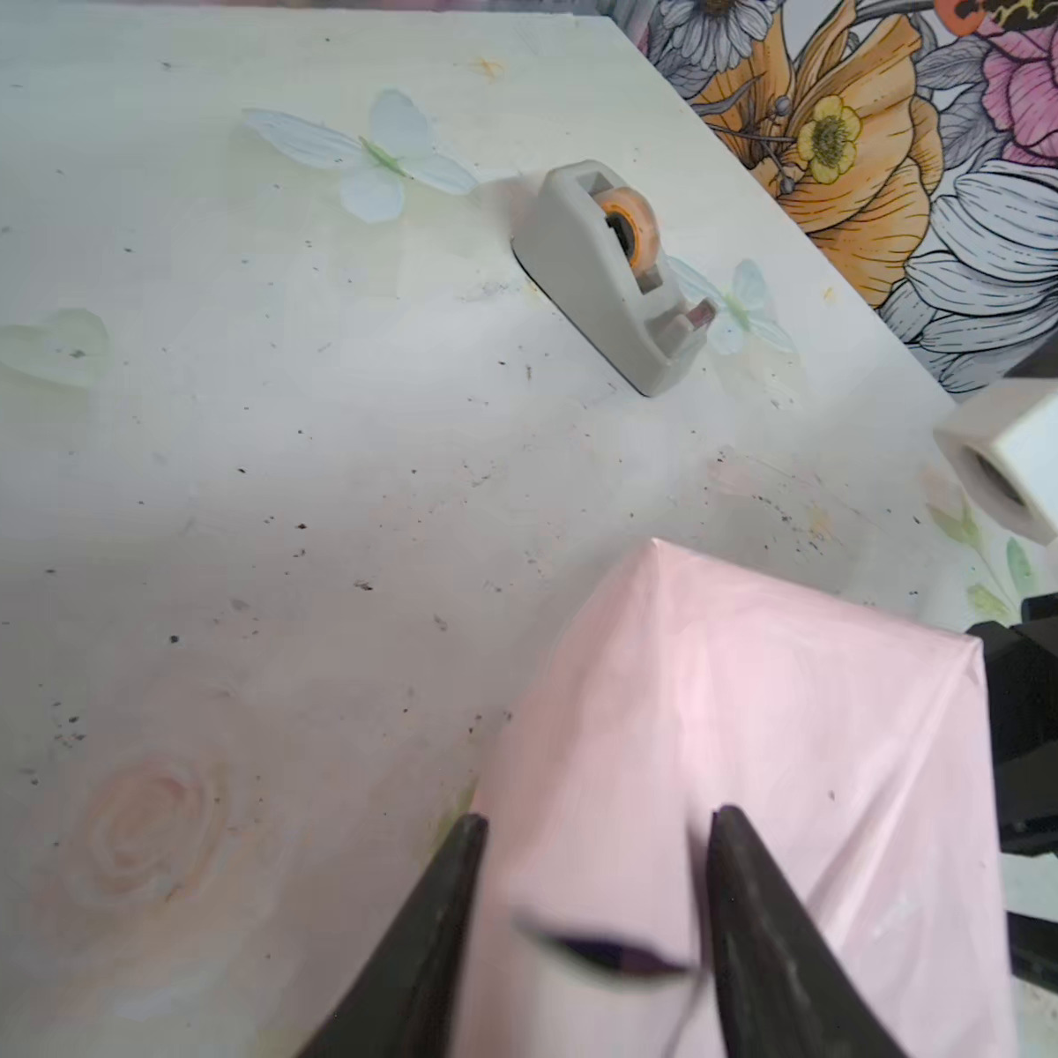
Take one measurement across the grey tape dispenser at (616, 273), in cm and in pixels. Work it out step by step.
Physical span: about 6.4 cm
Edge pixels: (567, 318), (661, 235)
Apparent span = sqrt((661 - 567)^2 + (318 - 235)^2) = 125 px
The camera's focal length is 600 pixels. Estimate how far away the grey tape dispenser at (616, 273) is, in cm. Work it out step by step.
Distance from the camera = focal length * physical span / apparent span = 600 * 6.4 / 125 = 30.7 cm
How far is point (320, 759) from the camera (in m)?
0.191
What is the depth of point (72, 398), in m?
0.206
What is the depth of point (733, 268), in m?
0.447
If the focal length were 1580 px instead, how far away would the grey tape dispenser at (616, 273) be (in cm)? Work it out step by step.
Distance from the camera = focal length * physical span / apparent span = 1580 * 6.4 / 125 = 80.9 cm
